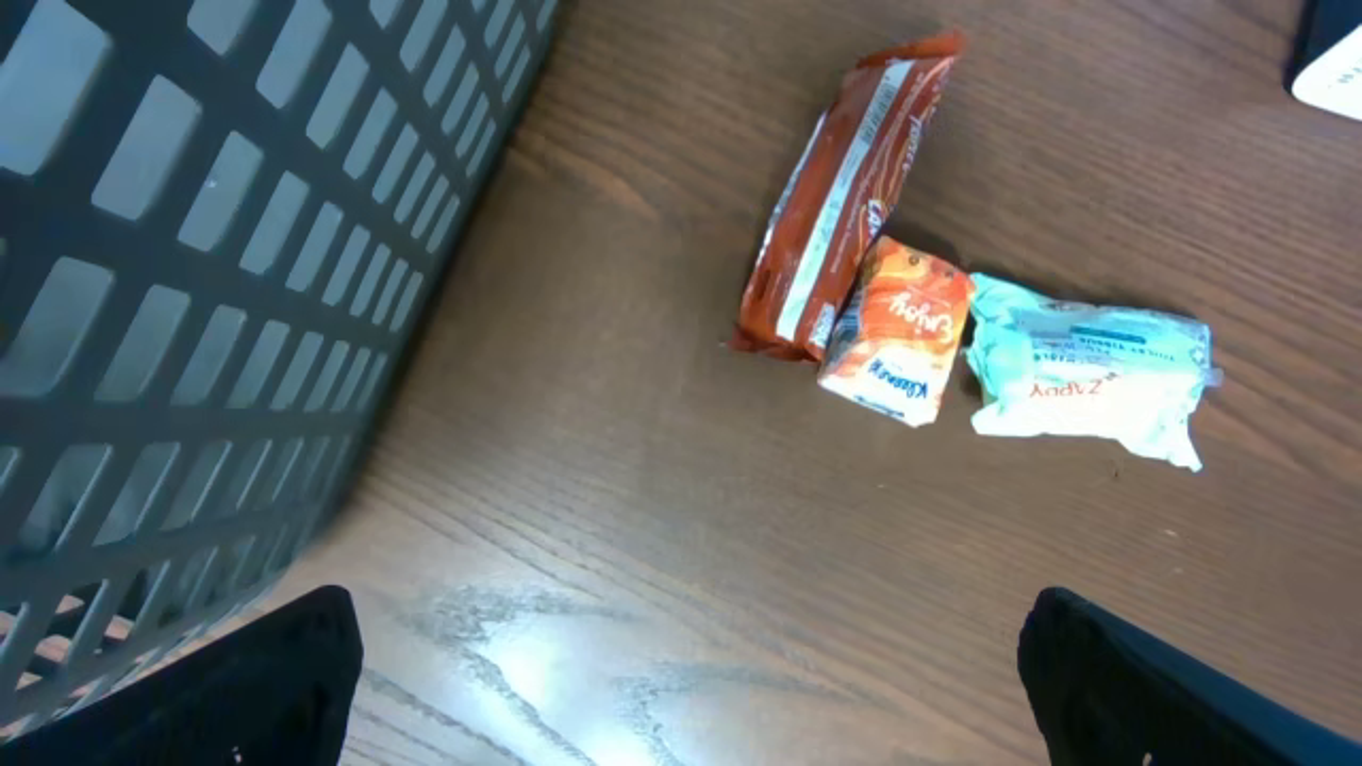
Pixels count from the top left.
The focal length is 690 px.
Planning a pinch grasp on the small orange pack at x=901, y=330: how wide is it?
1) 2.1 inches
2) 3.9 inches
1
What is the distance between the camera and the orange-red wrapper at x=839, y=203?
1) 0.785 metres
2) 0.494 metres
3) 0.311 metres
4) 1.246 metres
3
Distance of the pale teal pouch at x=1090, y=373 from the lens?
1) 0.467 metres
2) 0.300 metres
2
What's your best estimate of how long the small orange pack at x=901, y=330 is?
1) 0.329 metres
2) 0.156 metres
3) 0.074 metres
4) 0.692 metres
3
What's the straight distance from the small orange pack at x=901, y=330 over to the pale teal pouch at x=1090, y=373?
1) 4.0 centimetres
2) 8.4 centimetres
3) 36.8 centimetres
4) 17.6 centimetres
2
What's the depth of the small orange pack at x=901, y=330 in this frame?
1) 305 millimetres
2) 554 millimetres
1
